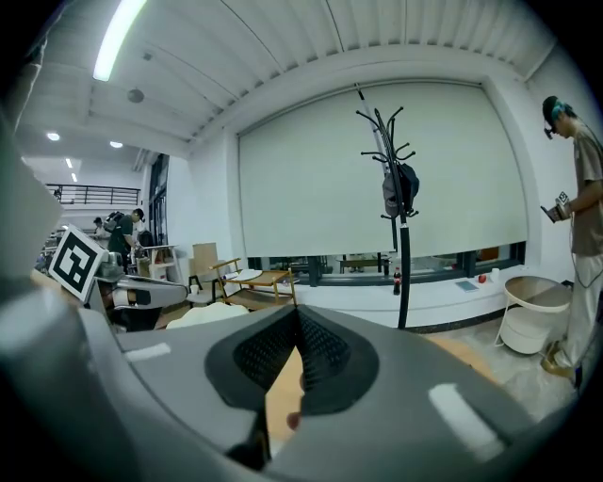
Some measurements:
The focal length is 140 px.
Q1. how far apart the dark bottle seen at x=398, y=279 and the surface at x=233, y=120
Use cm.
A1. 264.5 cm

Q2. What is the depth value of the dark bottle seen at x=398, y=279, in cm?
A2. 100.8 cm

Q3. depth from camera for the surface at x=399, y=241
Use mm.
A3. 1107 mm

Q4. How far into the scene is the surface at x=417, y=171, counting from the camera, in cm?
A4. 99.0 cm

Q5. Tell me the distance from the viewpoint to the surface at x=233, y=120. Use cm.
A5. 156.1 cm

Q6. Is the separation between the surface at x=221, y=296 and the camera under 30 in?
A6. no

